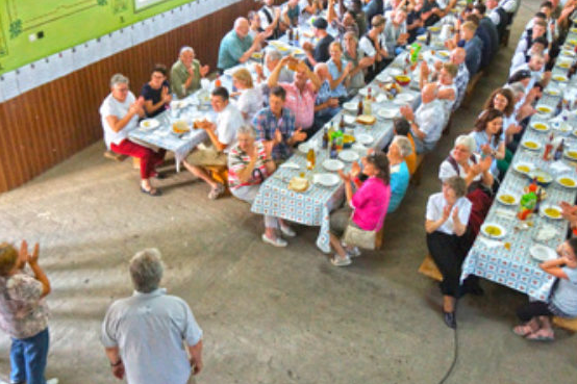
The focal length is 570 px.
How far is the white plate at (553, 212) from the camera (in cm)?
568.9
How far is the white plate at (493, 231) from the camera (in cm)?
542.6
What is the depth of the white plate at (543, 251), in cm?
516.0
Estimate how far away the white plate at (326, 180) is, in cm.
604.3
